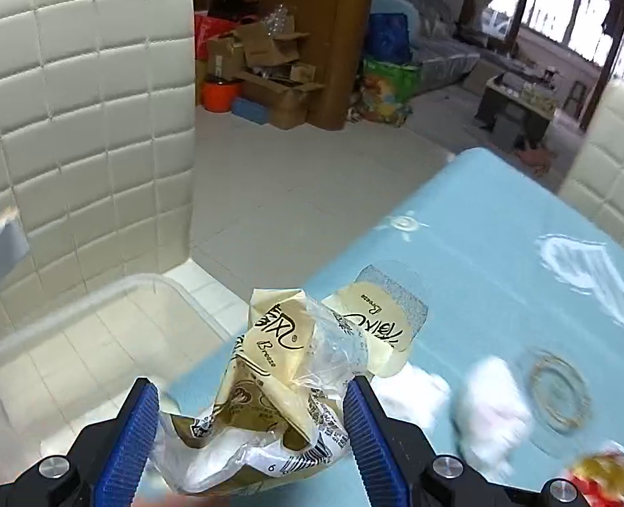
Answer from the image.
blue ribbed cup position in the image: Not in frame.
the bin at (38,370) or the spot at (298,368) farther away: bin at (38,370)
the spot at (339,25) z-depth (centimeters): 191
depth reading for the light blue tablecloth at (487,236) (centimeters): 37
